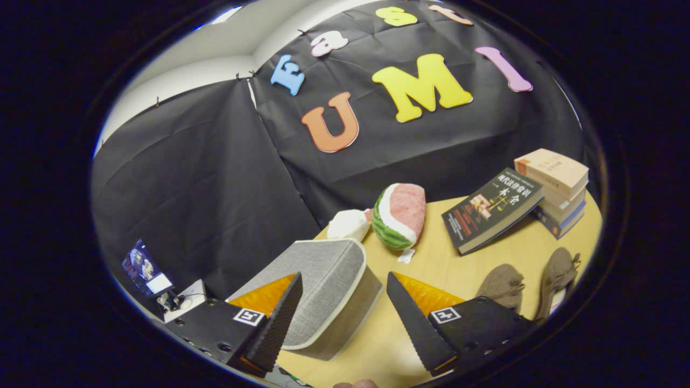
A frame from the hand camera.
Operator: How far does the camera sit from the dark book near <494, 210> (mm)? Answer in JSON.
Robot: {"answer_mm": 300}
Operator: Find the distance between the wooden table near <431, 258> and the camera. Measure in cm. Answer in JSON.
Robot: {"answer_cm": 36.6}
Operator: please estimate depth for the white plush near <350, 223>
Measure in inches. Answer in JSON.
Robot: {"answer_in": 21.7}
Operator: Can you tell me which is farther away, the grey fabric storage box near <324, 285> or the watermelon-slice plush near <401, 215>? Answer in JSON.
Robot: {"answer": "watermelon-slice plush"}
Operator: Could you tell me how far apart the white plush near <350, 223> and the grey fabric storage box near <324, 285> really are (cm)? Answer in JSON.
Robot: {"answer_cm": 33.7}
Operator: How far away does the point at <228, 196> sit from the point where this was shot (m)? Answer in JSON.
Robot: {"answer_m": 0.843}
